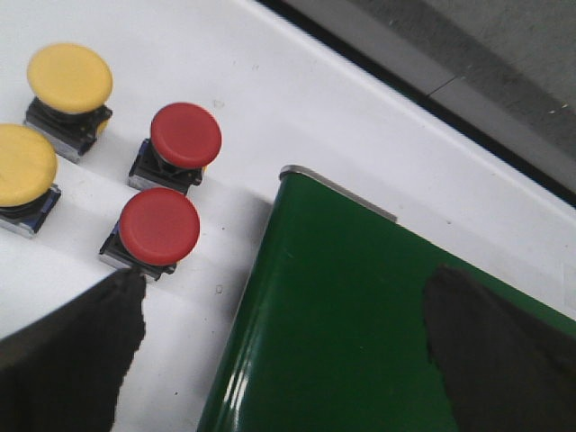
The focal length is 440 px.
I'm wondering whether the red button near column 158, row 220 is less wide than 0.06m. yes
